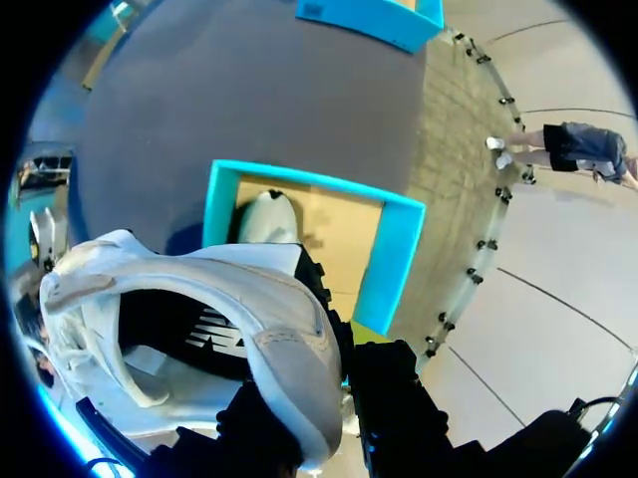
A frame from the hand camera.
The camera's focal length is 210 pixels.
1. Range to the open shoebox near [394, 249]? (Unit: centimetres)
35.6 centimetres or so.
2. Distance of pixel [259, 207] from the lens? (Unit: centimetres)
That's 31.3 centimetres.
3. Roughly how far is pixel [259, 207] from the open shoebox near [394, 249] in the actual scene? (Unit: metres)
0.236 metres
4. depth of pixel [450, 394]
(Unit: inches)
About 48.7 inches.
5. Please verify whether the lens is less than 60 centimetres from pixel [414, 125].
yes
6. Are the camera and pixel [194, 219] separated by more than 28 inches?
no
